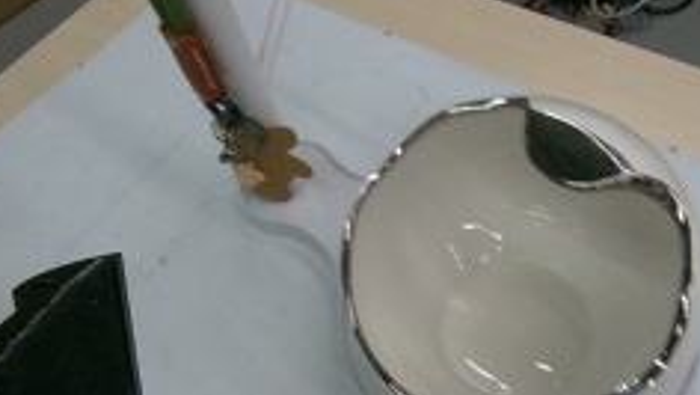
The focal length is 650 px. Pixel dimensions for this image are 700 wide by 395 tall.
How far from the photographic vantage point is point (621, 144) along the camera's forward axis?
211mm

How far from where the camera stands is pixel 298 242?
1.182 feet

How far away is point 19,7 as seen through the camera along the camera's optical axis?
1757 millimetres

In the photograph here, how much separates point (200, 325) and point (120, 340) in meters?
0.264

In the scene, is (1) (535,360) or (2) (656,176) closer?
(2) (656,176)

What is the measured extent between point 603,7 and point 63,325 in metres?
1.418

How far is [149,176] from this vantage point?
0.413m

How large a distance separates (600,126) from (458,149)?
63mm

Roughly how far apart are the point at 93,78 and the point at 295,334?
27.1cm

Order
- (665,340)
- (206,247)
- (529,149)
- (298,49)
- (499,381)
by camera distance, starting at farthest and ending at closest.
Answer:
(298,49) > (206,247) > (499,381) > (529,149) > (665,340)

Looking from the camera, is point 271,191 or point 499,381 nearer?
point 499,381

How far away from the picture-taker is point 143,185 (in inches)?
16.16

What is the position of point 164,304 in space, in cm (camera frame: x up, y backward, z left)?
(-5.9, -35.5, 10.2)

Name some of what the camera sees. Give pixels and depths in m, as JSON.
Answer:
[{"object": "bowl", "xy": [514, 286], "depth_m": 0.300}, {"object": "orange-tagged keychain", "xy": [253, 147], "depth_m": 0.319}]

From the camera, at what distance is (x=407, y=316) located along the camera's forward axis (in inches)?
10.98

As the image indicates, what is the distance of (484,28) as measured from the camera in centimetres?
45.2

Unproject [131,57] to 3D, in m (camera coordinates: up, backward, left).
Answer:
(0.101, -0.487, 0.159)

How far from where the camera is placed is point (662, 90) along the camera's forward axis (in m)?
0.391
